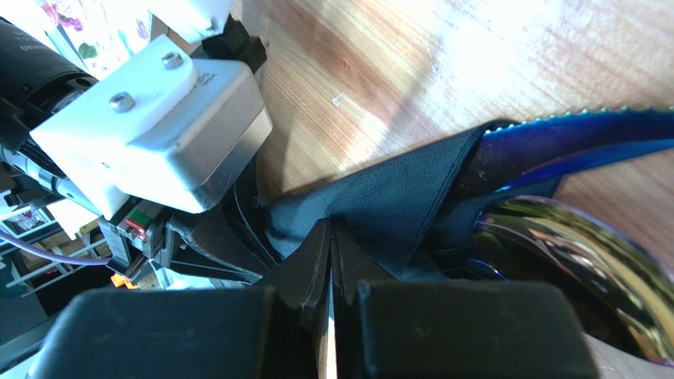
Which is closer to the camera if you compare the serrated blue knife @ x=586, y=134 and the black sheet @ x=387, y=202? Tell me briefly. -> Going with the serrated blue knife.
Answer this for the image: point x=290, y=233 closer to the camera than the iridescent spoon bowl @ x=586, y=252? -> No.
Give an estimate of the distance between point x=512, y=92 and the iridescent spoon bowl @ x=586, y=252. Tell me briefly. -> Just about 4.3 cm.
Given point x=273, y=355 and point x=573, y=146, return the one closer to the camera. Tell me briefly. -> Point x=273, y=355, by the look of it.
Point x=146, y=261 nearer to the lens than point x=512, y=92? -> No.
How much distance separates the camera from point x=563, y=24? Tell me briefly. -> Its depth is about 6.8 cm.
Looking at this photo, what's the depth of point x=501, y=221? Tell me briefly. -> Close to 9.4 cm.
